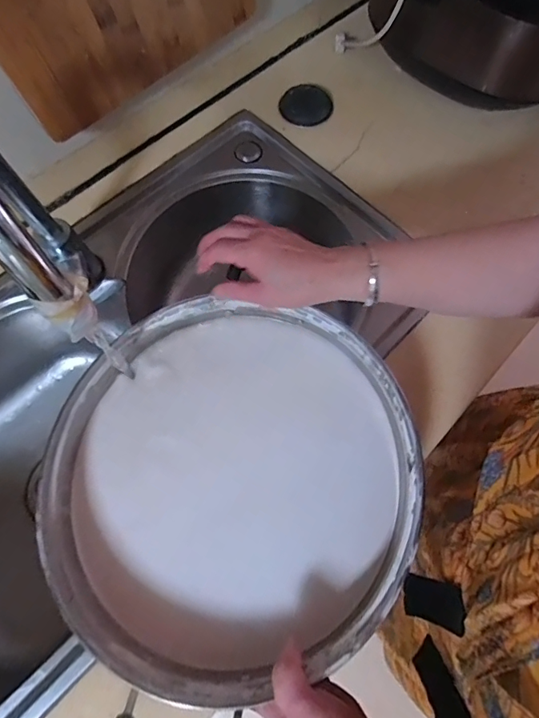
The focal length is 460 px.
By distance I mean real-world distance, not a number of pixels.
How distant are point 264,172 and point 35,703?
2.119 feet

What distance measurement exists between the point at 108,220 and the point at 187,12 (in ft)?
0.94

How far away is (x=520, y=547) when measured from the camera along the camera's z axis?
0.27 metres

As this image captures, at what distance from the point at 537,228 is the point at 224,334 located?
0.32 metres

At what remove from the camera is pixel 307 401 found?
51.3cm

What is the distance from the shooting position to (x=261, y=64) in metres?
0.69

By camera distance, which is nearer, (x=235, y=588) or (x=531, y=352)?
(x=235, y=588)

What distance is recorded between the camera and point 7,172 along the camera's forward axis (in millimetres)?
424

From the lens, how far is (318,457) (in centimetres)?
51.0

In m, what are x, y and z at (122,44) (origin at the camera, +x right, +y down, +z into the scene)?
(-0.164, -0.353, 0.479)

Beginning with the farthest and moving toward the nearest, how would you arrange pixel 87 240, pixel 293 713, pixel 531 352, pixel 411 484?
pixel 531 352 → pixel 87 240 → pixel 411 484 → pixel 293 713

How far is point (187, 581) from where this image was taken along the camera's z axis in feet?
1.49

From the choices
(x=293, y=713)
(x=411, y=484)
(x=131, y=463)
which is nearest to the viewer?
(x=293, y=713)

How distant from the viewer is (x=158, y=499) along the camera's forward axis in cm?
47.5

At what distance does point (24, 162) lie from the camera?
1.924ft

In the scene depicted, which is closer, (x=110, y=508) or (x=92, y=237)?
(x=110, y=508)

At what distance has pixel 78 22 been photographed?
432 millimetres

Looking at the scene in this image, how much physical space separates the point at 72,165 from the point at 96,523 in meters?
0.46

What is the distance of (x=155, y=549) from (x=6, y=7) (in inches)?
19.79

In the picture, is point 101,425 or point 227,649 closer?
point 227,649

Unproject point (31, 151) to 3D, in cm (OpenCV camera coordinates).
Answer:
(-30.5, -26.9, 58.0)

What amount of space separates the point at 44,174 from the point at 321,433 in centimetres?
49.5

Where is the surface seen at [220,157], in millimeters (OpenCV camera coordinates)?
(-74, -309, 669)
